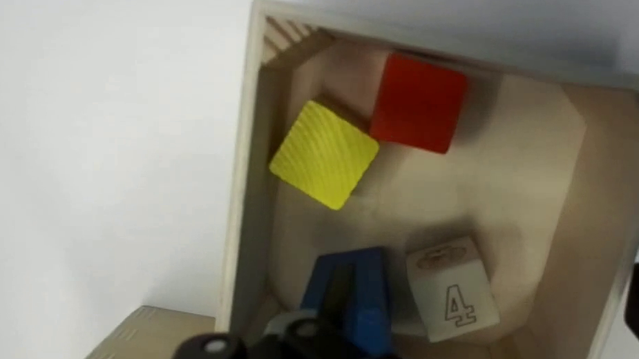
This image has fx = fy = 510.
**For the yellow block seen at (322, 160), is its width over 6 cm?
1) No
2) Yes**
1

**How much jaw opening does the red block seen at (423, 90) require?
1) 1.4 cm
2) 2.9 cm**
2

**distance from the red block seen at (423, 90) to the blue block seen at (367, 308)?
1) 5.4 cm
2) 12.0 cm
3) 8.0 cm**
3

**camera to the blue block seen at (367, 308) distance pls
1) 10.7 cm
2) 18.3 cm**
2

